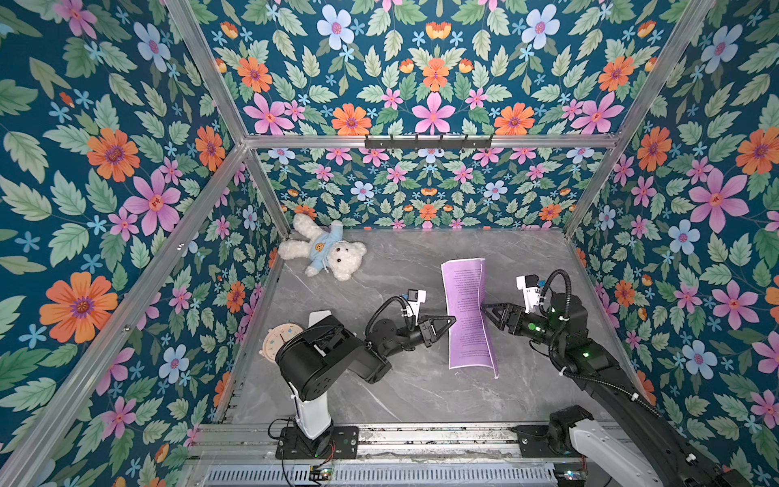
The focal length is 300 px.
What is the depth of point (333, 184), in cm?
109.4
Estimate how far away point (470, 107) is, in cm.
88.4
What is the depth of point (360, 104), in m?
0.869
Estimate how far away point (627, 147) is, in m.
0.941
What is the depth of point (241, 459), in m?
0.735
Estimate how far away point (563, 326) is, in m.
0.575
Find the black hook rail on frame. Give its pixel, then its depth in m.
(392, 143), 0.930 m
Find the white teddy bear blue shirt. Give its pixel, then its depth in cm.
(326, 248), 105.1 cm
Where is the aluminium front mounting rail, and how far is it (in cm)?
(224, 445), 76.3 cm
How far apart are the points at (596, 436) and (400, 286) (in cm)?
66.8
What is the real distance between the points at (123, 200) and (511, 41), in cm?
93.8
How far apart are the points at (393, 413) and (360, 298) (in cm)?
39.0
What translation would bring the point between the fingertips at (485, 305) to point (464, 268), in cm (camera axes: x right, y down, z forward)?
-4.3, -9.2, 6.0
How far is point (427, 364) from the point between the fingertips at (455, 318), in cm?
20.0
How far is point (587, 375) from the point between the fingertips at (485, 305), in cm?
27.2
